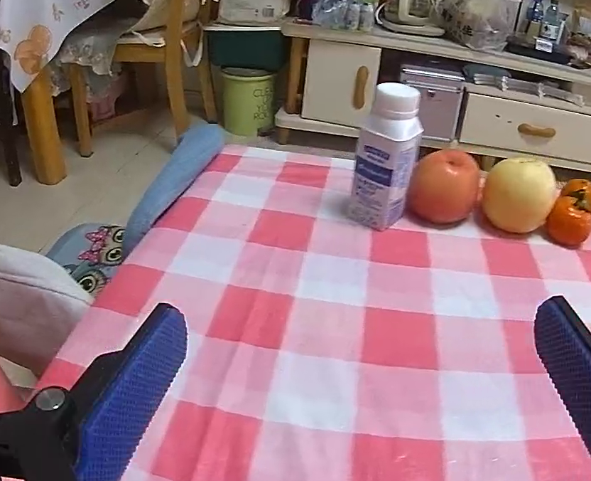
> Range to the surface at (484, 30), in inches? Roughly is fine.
Close to 47in.
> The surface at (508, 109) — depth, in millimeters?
Looks like 1309mm.
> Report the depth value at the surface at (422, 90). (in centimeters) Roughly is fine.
Looks like 131cm.
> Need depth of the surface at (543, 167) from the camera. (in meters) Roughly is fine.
Roughly 0.39m from the viewpoint.
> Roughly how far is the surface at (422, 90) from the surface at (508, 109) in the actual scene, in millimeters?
318mm or so.
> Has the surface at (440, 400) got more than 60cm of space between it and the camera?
No
